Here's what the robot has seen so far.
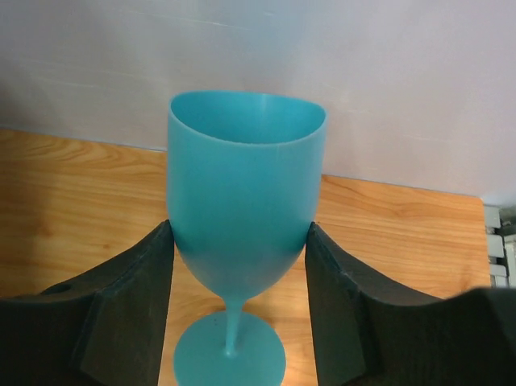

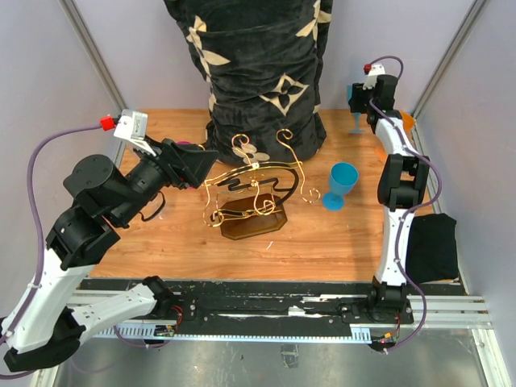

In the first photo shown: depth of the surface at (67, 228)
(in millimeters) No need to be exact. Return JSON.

{"answer_mm": 270}

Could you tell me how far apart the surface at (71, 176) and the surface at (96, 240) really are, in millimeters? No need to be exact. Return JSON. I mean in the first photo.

{"answer_mm": 65}

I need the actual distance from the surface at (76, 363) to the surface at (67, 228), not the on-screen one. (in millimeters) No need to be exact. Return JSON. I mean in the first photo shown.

{"answer_mm": 244}

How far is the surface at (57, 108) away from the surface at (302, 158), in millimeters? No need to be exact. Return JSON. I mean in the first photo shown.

{"answer_mm": 232}

